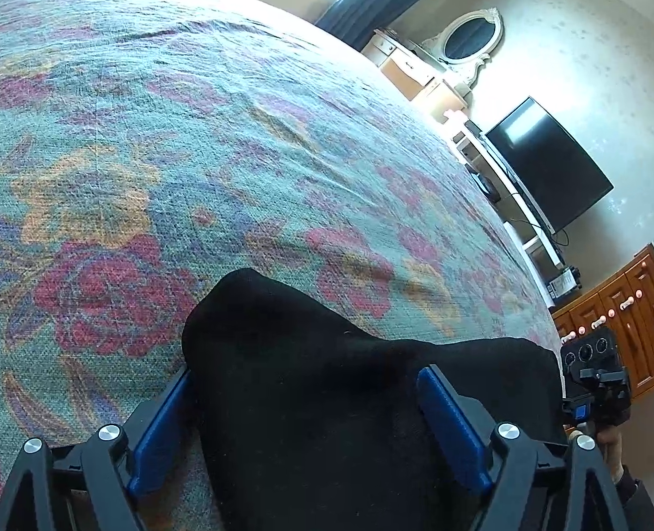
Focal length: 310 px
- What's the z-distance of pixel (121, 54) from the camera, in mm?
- 188 mm.
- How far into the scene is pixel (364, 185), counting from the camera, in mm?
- 292 mm.
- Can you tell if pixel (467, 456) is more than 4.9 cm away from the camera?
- Yes.
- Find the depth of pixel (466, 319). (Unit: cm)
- 27.5 cm.
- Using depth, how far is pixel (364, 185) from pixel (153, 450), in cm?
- 27.7 cm.
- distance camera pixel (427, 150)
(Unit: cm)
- 61.8 cm.
